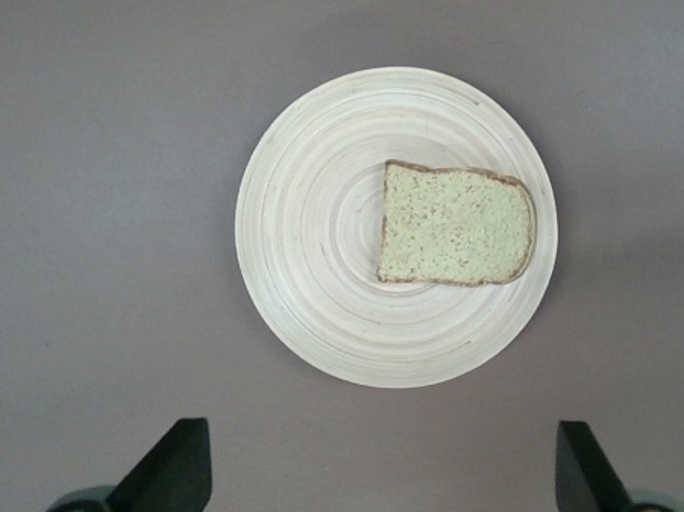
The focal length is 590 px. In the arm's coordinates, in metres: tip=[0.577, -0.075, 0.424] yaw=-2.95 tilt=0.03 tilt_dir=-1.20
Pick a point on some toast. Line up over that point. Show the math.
Toast: pixel (457, 226)
Where the gripper would land: (412, 272)
Error right in the image ≈ 0.043 m
Error up in the image ≈ 0.044 m
Image right, in the arm's axes = (cos(yaw), sin(yaw)) = (cos(-2.95), sin(-2.95)) = (-0.982, -0.190)
Image up, in the arm's axes = (-sin(yaw), cos(yaw)) = (0.190, -0.982)
Move = error right × image right + error up × image up = 0.043 × (-0.982, -0.190) + 0.044 × (0.190, -0.982) = (-0.034, -0.051) m
Goal = tip + move = (0.577, -0.075) + (-0.034, -0.051) = (0.543, -0.126) m
Distance to move = √((-0.034)² + (-0.051)²) = 0.061 m
Lined up before moving (within 0.02 m)? 0.061 ≥ 0.02, so no
